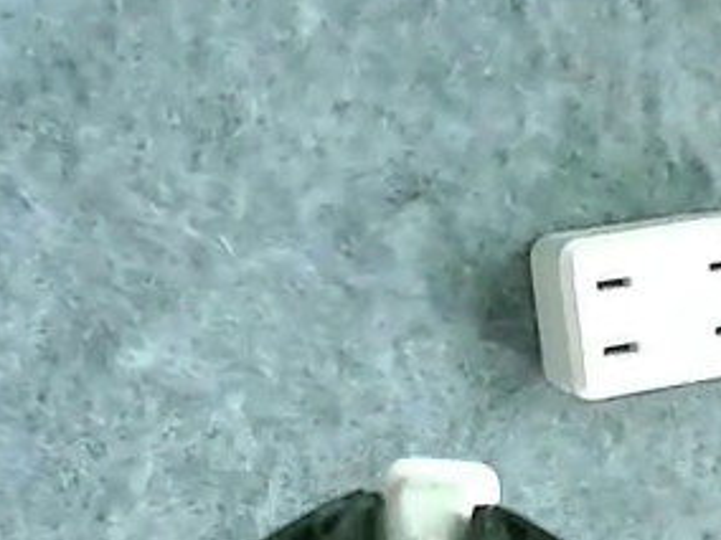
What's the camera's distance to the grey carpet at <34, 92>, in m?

Looks like 0.197 m.

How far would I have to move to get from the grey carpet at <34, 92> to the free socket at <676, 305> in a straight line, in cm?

About 11.5 cm, straight-line.

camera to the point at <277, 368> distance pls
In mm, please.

Approximately 208 mm.

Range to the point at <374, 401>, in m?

I'd estimate 0.211 m.

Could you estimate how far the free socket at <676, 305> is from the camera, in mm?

200 mm from the camera.

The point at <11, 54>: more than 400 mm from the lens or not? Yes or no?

No.

